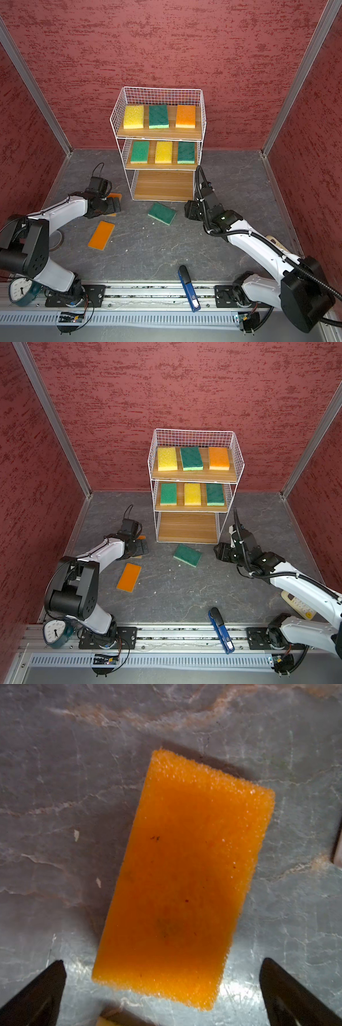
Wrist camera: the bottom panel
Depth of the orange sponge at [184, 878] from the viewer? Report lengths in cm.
Somewhere near 10.1 centimeters.
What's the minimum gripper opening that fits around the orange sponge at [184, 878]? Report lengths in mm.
That'd be about 66 millimeters.
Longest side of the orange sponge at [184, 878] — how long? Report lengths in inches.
About 4.6 inches.
